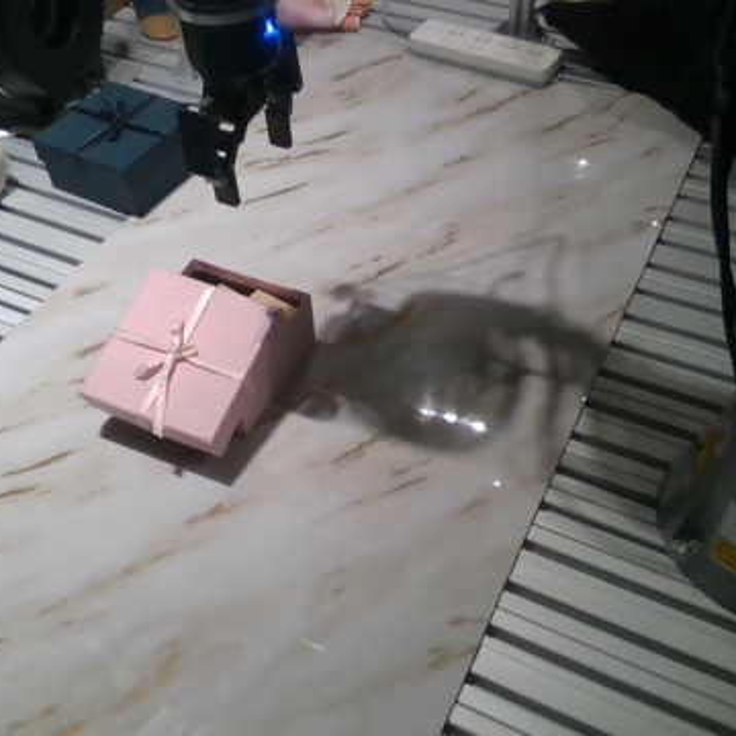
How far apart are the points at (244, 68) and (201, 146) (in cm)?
6.9
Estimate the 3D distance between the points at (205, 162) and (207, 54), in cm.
8.2
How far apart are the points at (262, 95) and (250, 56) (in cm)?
7.0
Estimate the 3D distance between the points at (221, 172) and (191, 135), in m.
0.046
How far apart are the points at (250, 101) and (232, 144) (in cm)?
3.7
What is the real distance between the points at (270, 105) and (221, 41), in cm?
13.2
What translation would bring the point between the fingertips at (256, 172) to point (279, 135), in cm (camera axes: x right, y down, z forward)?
1.8, -3.7, 1.7
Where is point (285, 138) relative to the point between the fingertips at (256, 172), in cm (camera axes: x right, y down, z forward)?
2.4, -3.5, 1.5
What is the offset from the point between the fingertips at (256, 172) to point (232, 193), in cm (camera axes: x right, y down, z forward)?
-1.6, 2.6, -4.1
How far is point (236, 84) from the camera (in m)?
0.747
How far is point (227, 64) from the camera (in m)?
0.718
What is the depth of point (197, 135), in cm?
73.9
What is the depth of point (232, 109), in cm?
75.3
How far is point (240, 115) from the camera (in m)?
0.757
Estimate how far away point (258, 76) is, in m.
0.770
